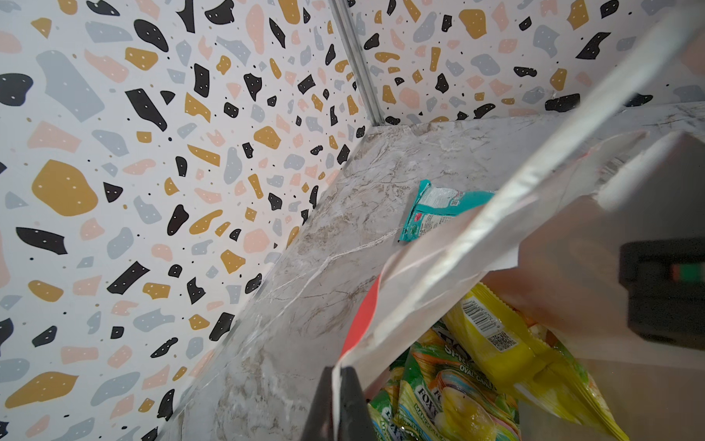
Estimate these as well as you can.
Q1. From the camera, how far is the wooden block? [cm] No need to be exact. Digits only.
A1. Wooden block not found.

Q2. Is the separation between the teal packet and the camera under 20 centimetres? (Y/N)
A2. N.

